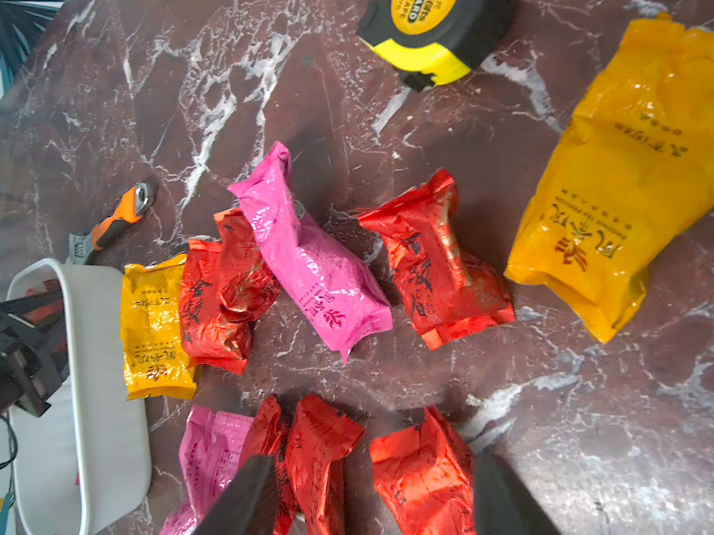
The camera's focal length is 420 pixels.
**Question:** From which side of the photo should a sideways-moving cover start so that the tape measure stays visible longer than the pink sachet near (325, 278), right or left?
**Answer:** left

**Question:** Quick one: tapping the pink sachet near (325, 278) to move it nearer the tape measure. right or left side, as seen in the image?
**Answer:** left

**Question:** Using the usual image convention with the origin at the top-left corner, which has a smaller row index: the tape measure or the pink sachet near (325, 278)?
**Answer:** the tape measure

